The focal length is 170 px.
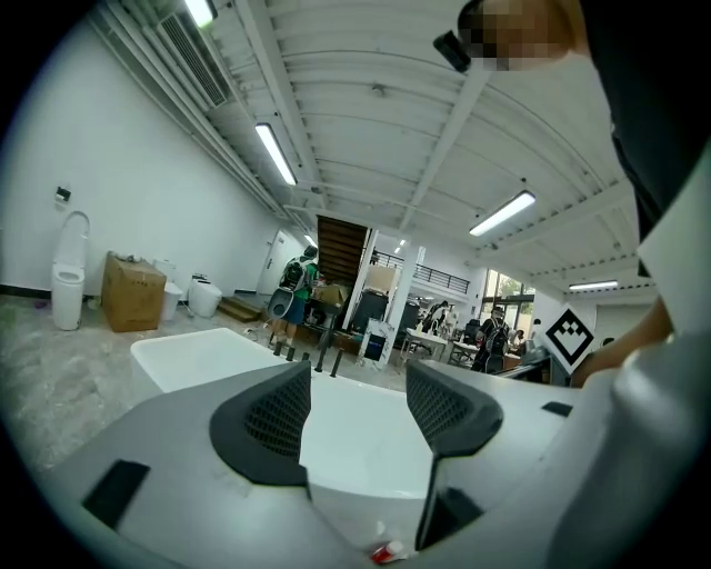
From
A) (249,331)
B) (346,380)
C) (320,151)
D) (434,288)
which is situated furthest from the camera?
(434,288)

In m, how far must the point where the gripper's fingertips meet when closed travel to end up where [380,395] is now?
1.055

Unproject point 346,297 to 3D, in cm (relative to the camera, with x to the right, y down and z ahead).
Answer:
(-28.0, 32.6, 348.7)

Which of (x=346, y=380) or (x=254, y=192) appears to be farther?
(x=254, y=192)

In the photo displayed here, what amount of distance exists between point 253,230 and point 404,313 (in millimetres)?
4115

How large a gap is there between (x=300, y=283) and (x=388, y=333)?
164.7 cm

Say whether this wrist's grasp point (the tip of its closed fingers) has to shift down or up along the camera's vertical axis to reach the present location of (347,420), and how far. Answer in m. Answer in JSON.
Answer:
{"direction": "down", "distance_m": 0.569}

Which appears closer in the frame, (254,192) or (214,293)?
(214,293)

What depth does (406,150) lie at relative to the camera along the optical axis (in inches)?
67.00

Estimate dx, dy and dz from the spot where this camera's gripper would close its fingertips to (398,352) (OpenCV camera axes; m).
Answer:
(0.879, 1.574, 3.499)

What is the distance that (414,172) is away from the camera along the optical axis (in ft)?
6.653

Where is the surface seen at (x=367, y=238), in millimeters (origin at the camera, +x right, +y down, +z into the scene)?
(202, -1134, 4285)

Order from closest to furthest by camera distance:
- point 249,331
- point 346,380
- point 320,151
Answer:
point 346,380 → point 320,151 → point 249,331

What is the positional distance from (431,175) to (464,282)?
4.478 metres

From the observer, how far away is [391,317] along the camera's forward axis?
3.224m

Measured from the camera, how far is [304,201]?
3661 mm

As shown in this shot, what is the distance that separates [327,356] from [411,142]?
3303mm

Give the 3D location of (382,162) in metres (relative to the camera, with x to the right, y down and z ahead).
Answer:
(0.322, -1.652, 2.030)

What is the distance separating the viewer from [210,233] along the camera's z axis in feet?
8.069

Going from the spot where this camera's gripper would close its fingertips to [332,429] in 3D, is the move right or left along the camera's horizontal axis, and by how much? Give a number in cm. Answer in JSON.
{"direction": "left", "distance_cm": 11.5}

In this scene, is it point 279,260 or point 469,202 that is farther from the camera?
point 279,260

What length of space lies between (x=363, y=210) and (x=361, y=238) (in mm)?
900

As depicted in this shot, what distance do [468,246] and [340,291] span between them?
3047 millimetres

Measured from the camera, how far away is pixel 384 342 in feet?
9.014

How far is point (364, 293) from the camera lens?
3.561 m

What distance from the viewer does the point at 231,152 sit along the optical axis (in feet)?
6.039

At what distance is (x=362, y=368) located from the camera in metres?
2.612
